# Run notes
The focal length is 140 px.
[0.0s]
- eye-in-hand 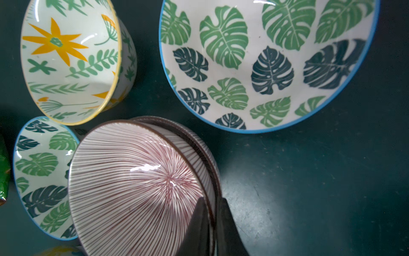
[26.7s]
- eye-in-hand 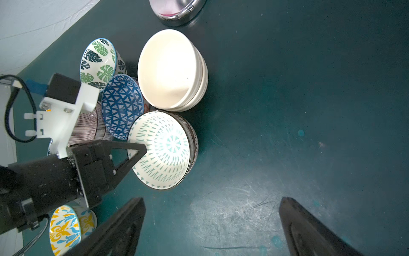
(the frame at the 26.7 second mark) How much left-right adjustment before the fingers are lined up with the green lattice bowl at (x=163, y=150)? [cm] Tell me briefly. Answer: It's 8.8 centimetres left.
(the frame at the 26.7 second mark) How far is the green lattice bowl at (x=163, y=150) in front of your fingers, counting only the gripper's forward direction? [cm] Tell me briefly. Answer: 17.2 centimetres forward.
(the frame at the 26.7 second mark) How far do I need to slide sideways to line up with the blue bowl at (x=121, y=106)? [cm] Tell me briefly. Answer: Roughly 19.7 centimetres left for the blue bowl at (x=121, y=106).
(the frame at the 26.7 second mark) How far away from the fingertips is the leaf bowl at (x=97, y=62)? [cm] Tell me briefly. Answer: I'd put it at 44.9 centimetres.
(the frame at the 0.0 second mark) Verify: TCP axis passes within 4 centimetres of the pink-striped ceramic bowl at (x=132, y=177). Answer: no
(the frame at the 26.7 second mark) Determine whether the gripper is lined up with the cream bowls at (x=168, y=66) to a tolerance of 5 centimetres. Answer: no
